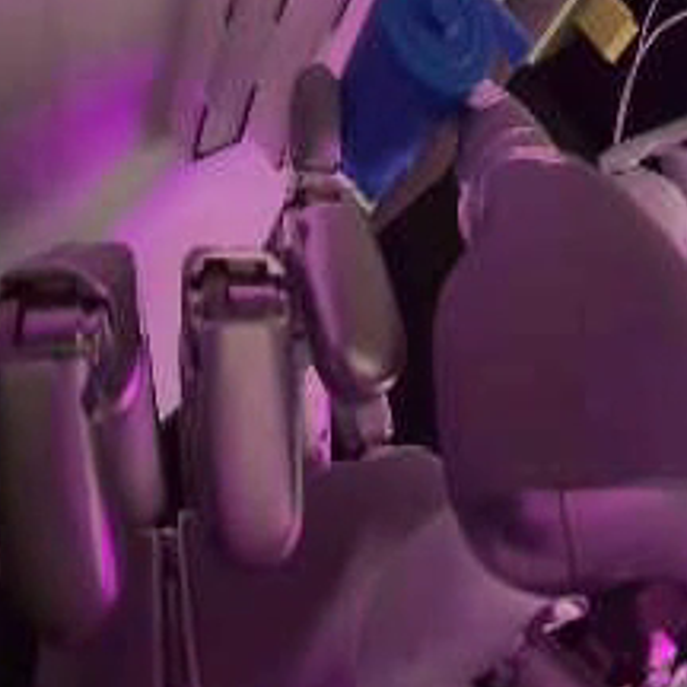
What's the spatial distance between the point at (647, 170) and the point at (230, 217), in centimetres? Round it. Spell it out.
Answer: thirty-two centimetres
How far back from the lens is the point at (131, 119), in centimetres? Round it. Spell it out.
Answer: ten centimetres
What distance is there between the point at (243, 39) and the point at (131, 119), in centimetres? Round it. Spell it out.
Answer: three centimetres
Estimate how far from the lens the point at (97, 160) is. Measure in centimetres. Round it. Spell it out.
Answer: ten centimetres
